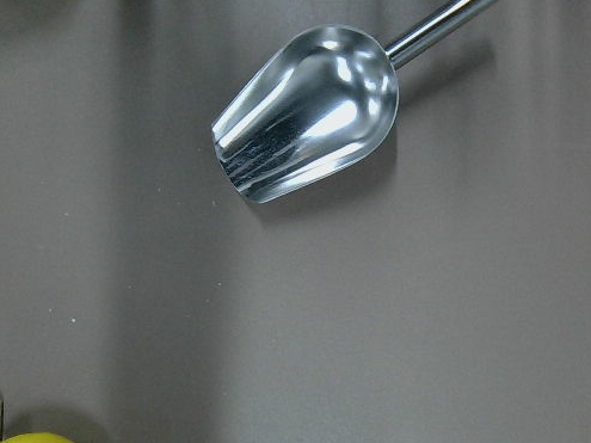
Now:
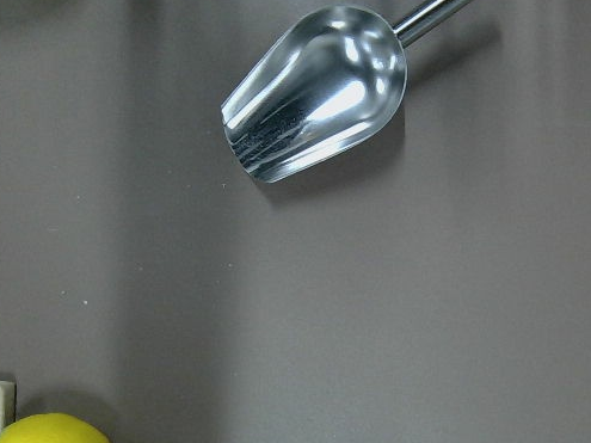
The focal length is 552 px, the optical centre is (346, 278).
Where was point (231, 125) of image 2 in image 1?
[222, 144]
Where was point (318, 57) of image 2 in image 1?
[310, 76]
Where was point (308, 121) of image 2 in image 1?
[300, 140]
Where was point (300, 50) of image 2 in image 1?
[292, 69]
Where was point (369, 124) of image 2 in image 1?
[362, 145]
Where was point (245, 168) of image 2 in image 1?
[236, 187]
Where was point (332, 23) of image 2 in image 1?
[324, 43]
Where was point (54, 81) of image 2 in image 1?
[43, 96]
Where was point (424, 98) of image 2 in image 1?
[416, 117]
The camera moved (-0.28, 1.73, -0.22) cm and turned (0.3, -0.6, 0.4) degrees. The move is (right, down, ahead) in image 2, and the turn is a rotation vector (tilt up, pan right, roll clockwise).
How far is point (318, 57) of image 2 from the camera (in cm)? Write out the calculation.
Match in image 1: (310, 76)
Lens distortion: small
Corrected for the turn = (310, 76) rotated by (-0.3, 0.6, -0.4) degrees = (314, 80)
Disparity in y = 80 - 57 = 23 px
Pixels from centre = 80 - 278 = -198 px
Depth = (focal length * move down - pixels from centre * move ahead) / disparity = (552 * 1.73 - (-198) * (-0.22)) / 23 = (954.96 - 43.56) / 23 = 911.4 / 23 = 39.6 cm
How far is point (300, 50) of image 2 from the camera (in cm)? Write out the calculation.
Match in image 1: (292, 69)
Lens distortion: small
Corrected for the turn = (292, 69) rotated by (-0.3, 0.6, -0.4) degrees = (296, 73)
Disparity in y = 73 - 50 = 23 px
Pixels from centre = 73 - 278 = -205 px
Depth = (focal length * move down - pixels from centre * move ahead) / disparity = (552 * 1.73 - (-205) * (-0.22)) / 23 = (954.96 - 45.1) / 23 = 909.86 / 23 = 39.6 cm
